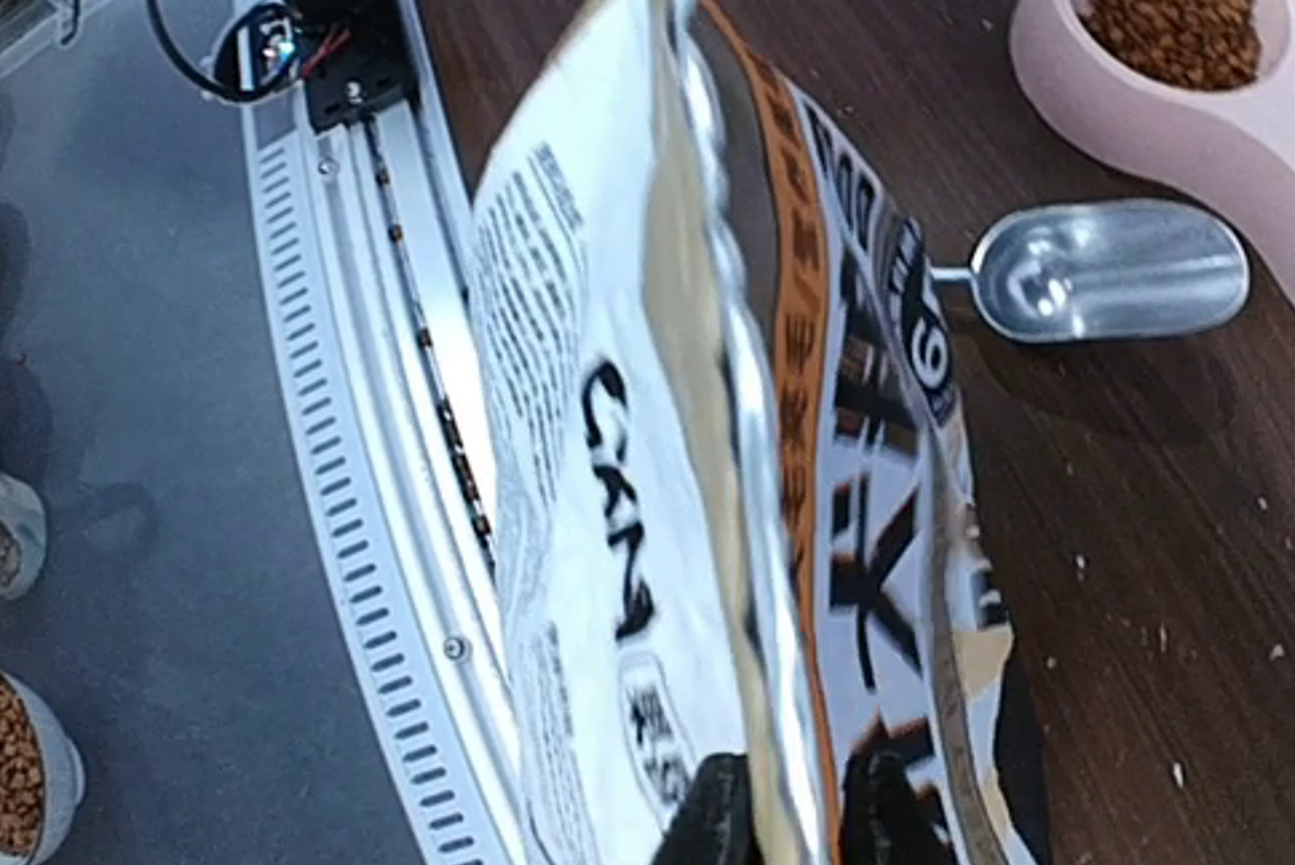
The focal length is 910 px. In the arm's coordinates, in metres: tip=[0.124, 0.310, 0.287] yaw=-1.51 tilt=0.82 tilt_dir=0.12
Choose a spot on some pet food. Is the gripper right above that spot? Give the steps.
Pet food: at (1181, 22)
Where the gripper would land: (801, 791)
Gap right in the image ≈ 0.189 m
Gap up in the image ≈ 0.316 m
Image right, in the arm's axes = (cos(yaw), sin(yaw)) = (cos(-1.51), sin(-1.51)) = (0.061, -0.998)
Image up, in the arm's axes = (-sin(yaw), cos(yaw)) = (0.998, 0.061)
Move = gap right × image right + gap up × image up = 0.189 × (0.061, -0.998) + 0.316 × (0.998, 0.061) = (0.327, -0.169) m
Target = tip + move = (0.124, 0.310) + (0.327, -0.169) = (0.451, 0.141) m
Length of the move = √(0.327² + (-0.169)²) = 0.368 m
Lined up (within 0.02 m)? 0.368 ≥ 0.02, so no
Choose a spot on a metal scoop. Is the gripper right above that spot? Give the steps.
Metal scoop: at (1111, 271)
Where the gripper would land: (801, 791)
Gap right in the image ≈ 0.119 m
Gap up in the image ≈ 0.170 m
Image right, in the arm's axes = (cos(yaw), sin(yaw)) = (cos(-1.51), sin(-1.51)) = (0.061, -0.998)
Image up, in the arm's axes = (-sin(yaw), cos(yaw)) = (0.998, 0.061)
Move = gap right × image right + gap up × image up = 0.119 × (0.061, -0.998) + 0.170 × (0.998, 0.061) = (0.177, -0.108) m
Target = tip + move = (0.124, 0.310) + (0.177, -0.108) = (0.301, 0.202) m
Length of the move = √(0.177² + (-0.108)²) = 0.207 m
Lined up (within 0.02 m)? 0.207 ≥ 0.02, so no
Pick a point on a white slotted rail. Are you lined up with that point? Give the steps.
White slotted rail: at (373, 448)
Where the gripper would land: (801, 791)
Gap right in the image ≈ -0.221 m
Gap up in the image ≈ 0.113 m
Image right, in the arm's axes = (cos(yaw), sin(yaw)) = (cos(-1.51), sin(-1.51)) = (0.061, -0.998)
Image up, in the arm's axes = (-sin(yaw), cos(yaw)) = (0.998, 0.061)
Move = gap right × image right + gap up × image up = -0.221 × (0.061, -0.998) + 0.113 × (0.998, 0.061) = (0.099, 0.227) m
Target = tip + move = (0.124, 0.310) + (0.099, 0.227) = (0.223, 0.537) m
Length of the move = √(0.099² + 0.227²) = 0.248 m
Lined up (within 0.02 m)? 0.248 ≥ 0.02, so no
